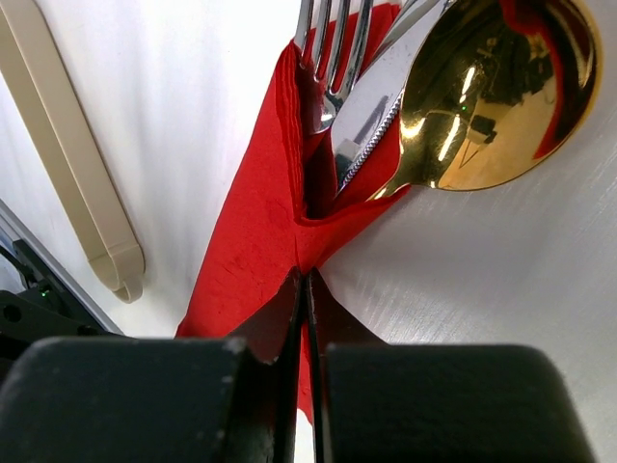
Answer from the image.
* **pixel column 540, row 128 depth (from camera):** 8.0 cm
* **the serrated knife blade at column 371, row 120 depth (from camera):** 10.6 cm
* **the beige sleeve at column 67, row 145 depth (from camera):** 22.9 cm
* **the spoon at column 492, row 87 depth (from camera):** 8.1 cm
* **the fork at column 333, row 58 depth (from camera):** 10.8 cm
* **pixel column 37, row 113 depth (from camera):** 25.3 cm
